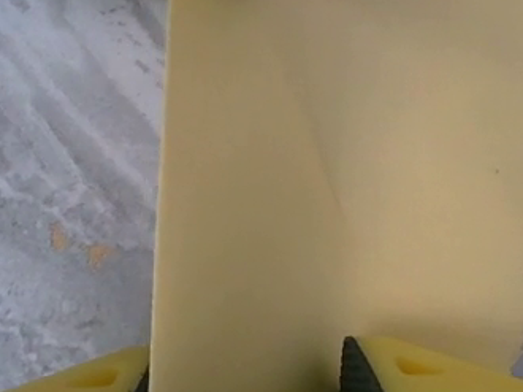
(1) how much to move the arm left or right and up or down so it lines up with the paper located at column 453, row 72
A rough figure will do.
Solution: right 4 cm and up 3 cm
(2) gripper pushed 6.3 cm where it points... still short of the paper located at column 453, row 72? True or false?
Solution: false
